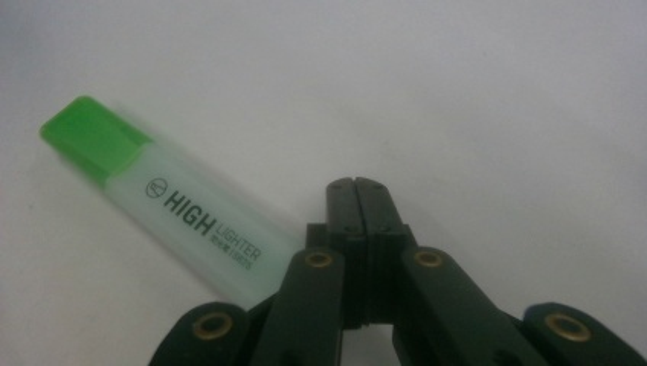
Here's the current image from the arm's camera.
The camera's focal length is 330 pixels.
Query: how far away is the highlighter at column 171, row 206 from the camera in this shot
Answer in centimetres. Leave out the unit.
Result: 11.7
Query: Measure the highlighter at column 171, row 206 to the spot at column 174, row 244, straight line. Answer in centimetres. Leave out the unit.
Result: 1.3
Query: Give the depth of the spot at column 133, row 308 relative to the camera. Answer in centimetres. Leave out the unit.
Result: 10.9
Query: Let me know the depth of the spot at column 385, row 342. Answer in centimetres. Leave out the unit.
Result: 9.6
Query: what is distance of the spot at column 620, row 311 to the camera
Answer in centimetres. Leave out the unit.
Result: 10.2
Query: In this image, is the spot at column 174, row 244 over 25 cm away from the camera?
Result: No
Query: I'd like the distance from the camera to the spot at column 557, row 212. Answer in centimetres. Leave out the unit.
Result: 11.6
